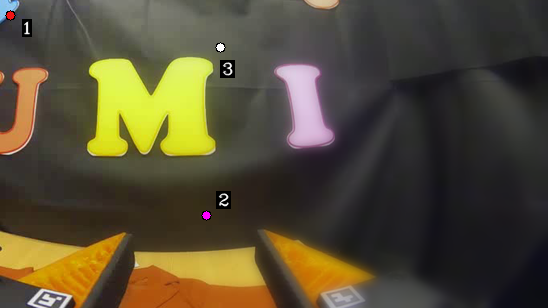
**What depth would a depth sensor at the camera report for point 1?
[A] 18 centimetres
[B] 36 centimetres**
B

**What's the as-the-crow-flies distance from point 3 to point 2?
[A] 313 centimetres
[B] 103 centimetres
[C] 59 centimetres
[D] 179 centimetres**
C

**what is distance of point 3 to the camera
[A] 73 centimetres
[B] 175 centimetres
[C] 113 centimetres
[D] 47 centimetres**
A

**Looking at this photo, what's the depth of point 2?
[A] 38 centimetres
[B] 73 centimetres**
B

